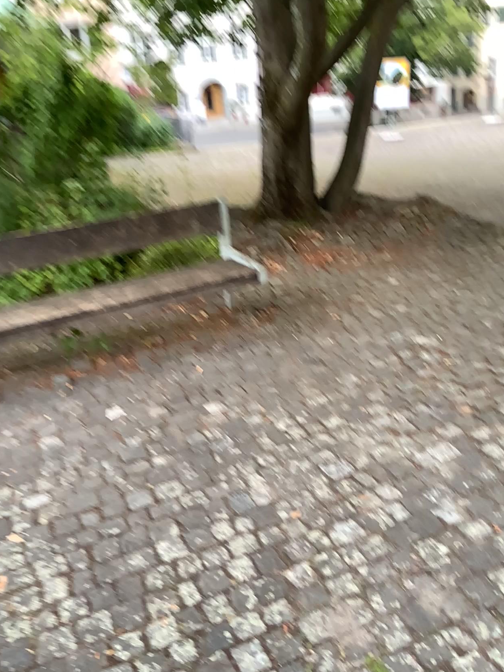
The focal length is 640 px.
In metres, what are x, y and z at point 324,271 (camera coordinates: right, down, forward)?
(0.56, -0.50, 4.96)

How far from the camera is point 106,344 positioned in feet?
12.8

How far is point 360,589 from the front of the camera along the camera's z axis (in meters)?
1.93

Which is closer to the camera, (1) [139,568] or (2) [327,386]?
(1) [139,568]

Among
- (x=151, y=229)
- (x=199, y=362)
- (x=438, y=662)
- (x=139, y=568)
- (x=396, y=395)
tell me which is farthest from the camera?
(x=151, y=229)

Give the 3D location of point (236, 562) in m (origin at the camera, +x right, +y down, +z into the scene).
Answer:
(-0.05, 0.72, 2.08)

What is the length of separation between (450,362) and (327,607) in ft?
5.77

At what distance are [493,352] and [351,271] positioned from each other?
1.73 m

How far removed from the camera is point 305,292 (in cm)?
450

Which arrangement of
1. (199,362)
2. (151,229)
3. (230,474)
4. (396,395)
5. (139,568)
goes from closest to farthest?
(139,568), (230,474), (396,395), (199,362), (151,229)

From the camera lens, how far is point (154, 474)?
257 centimetres

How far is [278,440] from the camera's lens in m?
2.73

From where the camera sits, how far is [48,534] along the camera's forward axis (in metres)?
2.27

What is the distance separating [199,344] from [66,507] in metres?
1.57

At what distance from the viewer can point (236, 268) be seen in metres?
3.91

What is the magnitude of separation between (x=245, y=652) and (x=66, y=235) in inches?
107

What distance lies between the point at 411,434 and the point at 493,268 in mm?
2500

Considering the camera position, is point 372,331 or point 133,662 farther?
point 372,331

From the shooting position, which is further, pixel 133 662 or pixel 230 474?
pixel 230 474

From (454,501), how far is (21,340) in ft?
9.12

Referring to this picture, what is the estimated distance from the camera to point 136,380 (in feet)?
11.1

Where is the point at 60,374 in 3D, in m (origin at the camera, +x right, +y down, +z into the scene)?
(-1.05, 0.21, 3.53)

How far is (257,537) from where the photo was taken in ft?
7.15
